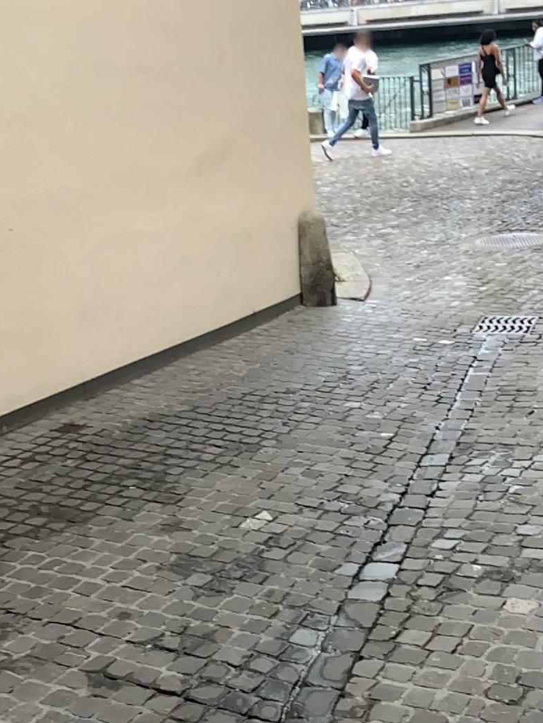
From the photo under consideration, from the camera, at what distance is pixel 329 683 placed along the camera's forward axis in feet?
10.3

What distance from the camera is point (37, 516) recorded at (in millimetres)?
4551

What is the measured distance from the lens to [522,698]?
2956 mm

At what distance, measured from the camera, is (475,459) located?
16.0 ft

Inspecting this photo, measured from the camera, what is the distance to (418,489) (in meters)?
4.58

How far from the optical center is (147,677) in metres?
3.24

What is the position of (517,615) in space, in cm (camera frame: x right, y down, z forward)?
(77, 79, 344)

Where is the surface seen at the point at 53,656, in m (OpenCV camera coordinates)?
(-0.67, 0.91, 3.39)

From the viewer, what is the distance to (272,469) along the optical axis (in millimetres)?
4943

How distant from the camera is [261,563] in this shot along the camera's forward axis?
4011 mm

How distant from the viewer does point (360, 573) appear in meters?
3.86
